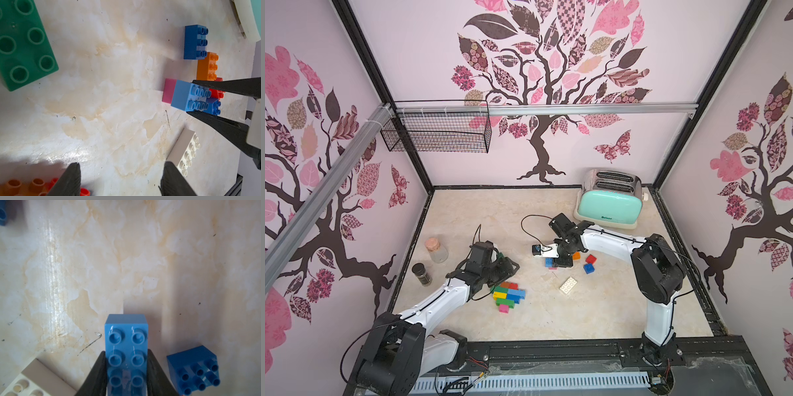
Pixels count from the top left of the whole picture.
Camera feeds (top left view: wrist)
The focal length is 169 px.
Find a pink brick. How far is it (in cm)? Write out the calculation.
Pixel: (168, 90)
Edges: (165, 102), (171, 78)
Span in pixels = √((171 - 165)² + (102 - 78)²) = 25 px
Real span ≈ 3.1 cm
Distance = focal length × real span / span in pixels = 169 × 3.1 / 25 = 21.0 cm
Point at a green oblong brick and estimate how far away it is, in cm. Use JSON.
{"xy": [2, 21], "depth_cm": 8.8}
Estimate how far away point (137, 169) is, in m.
0.209
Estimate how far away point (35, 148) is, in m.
0.124
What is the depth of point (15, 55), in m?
0.093
